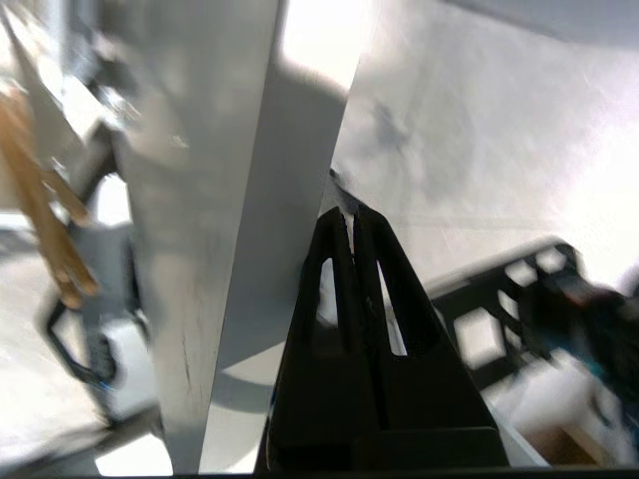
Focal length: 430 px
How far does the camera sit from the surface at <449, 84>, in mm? That's 1021 mm.
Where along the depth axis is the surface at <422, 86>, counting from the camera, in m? The surface at <422, 86> sits about 0.999 m away.
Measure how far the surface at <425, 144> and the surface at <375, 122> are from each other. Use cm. That's roughly 16.1 cm.
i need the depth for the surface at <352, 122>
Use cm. 97.6 cm or so.
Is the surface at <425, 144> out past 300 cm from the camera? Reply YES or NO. NO.
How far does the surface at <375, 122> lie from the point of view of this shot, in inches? Looks like 39.5 in.
